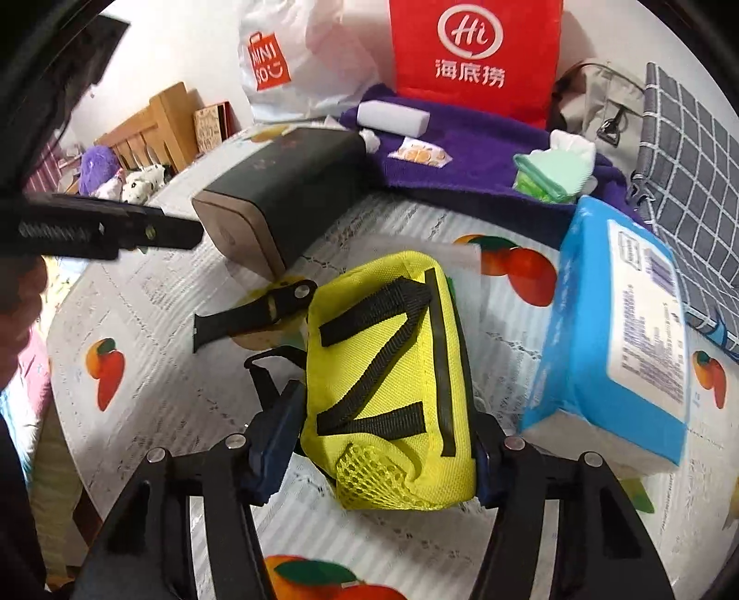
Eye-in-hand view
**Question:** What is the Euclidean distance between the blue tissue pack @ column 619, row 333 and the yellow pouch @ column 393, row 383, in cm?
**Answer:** 10.2 centimeters

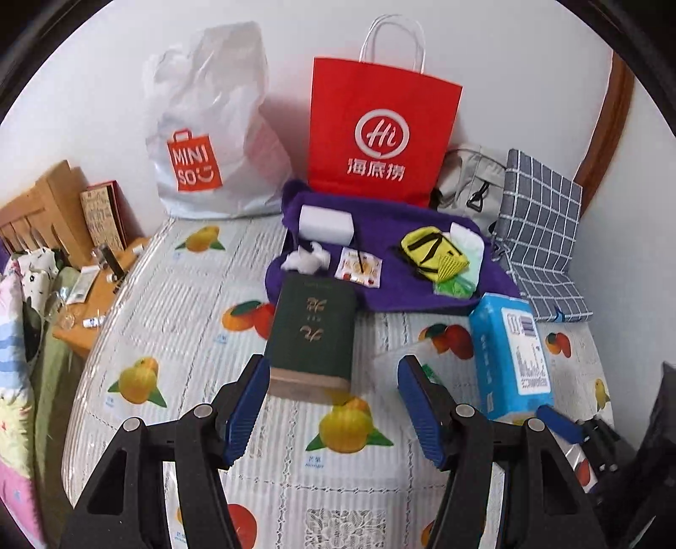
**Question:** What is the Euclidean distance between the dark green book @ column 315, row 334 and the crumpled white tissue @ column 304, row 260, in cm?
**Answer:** 10.9 centimeters

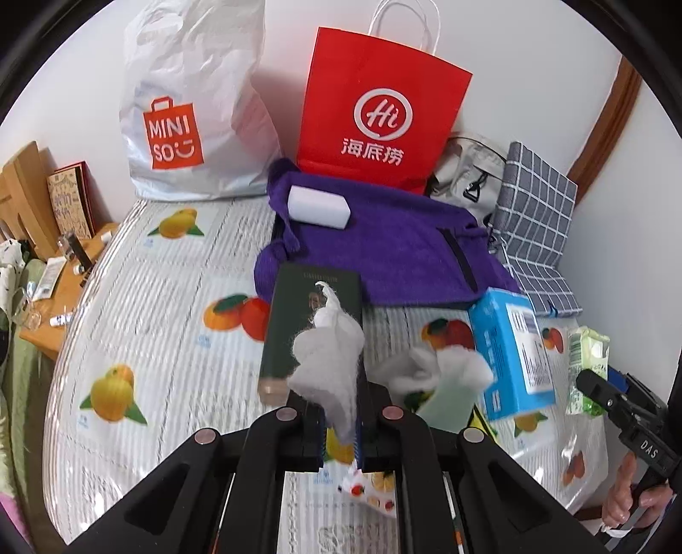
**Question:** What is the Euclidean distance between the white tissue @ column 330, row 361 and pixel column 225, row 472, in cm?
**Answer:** 6.2 centimeters

